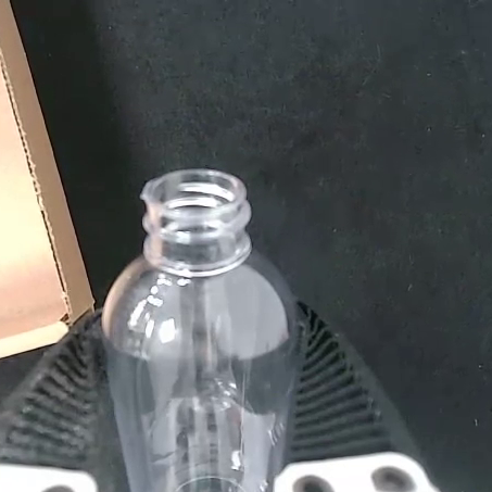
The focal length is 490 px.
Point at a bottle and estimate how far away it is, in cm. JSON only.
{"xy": [199, 320], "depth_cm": 11.0}
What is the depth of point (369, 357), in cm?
22.7
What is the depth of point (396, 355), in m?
0.228
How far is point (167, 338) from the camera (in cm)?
11.0
